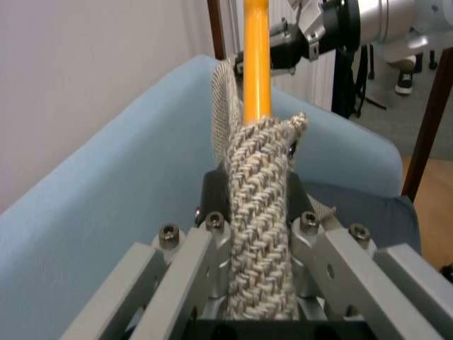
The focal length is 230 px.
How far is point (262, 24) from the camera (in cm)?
14.9
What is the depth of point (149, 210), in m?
0.595
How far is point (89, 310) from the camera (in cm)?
6.5
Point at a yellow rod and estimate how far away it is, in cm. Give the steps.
Pixel: (257, 59)
Edges: (244, 62), (270, 62)
Apparent span = 270 − 244 = 26 px
Real span ≈ 1.6 cm
Depth = focal length × real span / apparent span = 230 × 1.6 / 26 = 14.2 cm
